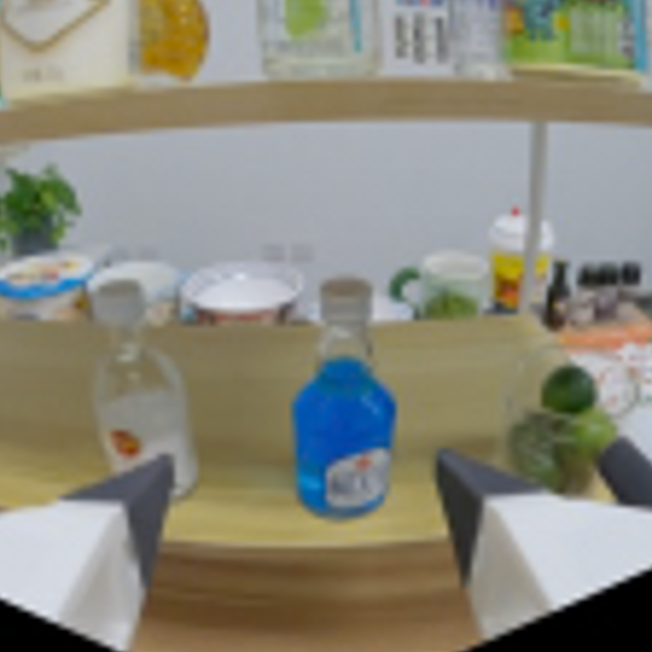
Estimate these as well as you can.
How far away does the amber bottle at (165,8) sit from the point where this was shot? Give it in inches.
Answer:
About 8 inches
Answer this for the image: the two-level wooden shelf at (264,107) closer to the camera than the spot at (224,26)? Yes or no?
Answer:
Yes
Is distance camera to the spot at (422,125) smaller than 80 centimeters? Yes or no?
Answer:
No
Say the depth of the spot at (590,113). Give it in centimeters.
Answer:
About 12 centimeters
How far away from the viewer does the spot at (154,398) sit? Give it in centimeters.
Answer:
About 19 centimeters
